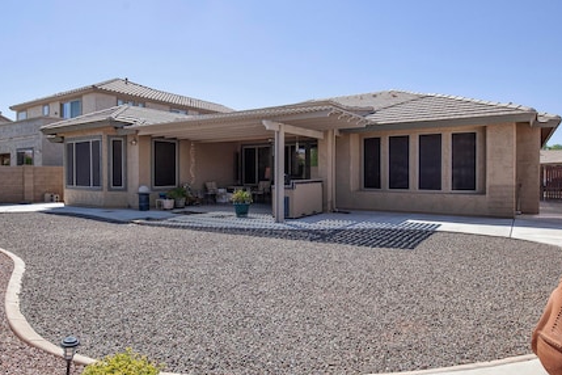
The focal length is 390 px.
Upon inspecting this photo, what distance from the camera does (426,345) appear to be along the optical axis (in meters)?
3.59

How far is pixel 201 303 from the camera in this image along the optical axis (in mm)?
4535

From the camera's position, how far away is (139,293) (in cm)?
485

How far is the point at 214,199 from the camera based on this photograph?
1659 cm

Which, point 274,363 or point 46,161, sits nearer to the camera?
point 274,363

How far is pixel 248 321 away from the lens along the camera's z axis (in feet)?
13.2

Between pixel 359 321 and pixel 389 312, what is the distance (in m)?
0.48

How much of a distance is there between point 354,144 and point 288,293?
9.86 metres

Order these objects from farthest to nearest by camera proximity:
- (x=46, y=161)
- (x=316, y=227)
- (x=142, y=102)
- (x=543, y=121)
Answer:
(x=142, y=102) > (x=46, y=161) > (x=543, y=121) > (x=316, y=227)

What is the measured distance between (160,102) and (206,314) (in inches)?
930

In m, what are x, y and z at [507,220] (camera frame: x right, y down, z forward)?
(6.45, 0.93, 11.86)

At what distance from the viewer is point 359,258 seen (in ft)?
22.7

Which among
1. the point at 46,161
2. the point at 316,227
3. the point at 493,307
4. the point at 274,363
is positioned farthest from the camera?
the point at 46,161

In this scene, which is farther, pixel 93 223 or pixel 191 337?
pixel 93 223

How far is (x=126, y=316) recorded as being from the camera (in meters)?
4.06

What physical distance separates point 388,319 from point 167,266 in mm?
3591

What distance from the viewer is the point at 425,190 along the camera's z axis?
13245mm

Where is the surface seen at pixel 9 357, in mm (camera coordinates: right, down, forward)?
(-2260, 1412, 3061)

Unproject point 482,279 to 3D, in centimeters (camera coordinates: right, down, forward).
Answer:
(282, 129, 582)

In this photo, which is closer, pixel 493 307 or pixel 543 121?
pixel 493 307

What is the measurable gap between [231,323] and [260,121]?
7767 mm

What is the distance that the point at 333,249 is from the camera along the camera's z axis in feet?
25.2

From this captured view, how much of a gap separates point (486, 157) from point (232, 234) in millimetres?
8172
